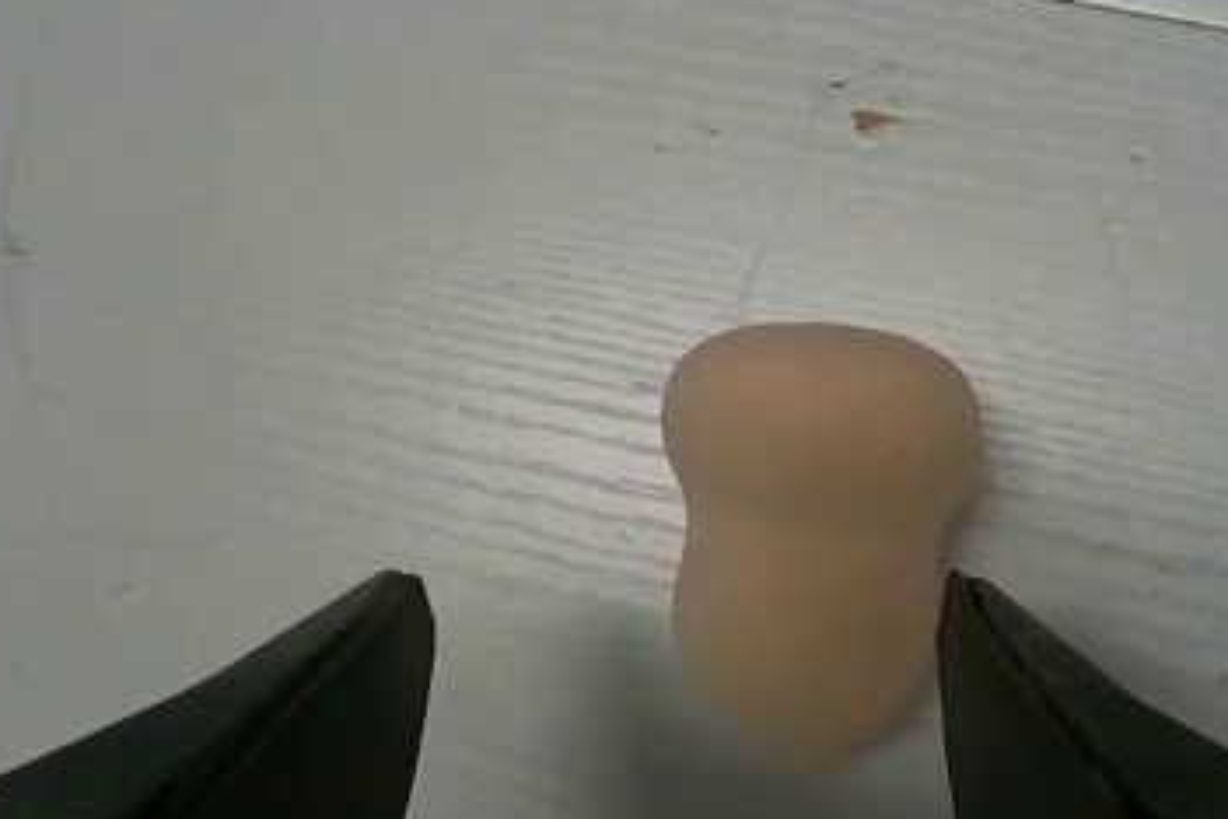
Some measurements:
Q: Quick question, how long is the peach egg-shaped sponge @ x=827, y=446? Measure in mm.
A: 58 mm.
Q: Is the peach egg-shaped sponge @ x=827, y=446 small enough across to fit a 43 mm opening? Return a boolean.
A: True
